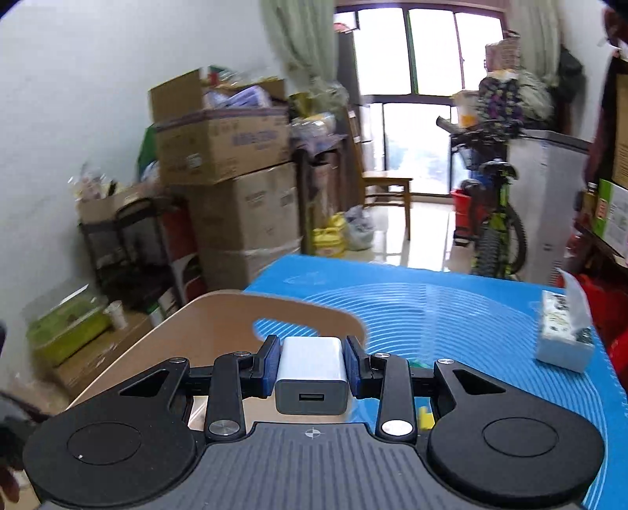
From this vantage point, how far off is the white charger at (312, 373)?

10.7 centimeters

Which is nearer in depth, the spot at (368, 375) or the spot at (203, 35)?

The spot at (368, 375)

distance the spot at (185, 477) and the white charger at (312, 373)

7.0 centimeters

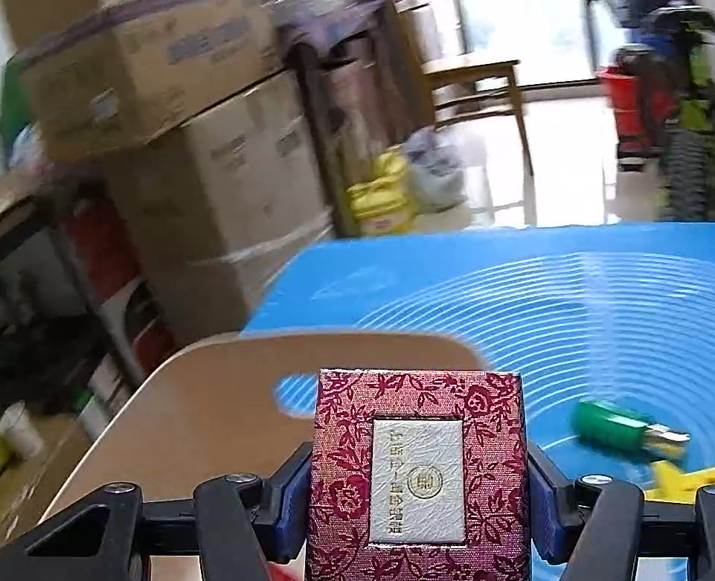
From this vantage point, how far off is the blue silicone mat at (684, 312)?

41.2 centimeters

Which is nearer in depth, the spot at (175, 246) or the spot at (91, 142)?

The spot at (91, 142)

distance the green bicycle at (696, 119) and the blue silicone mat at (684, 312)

63.4 centimeters

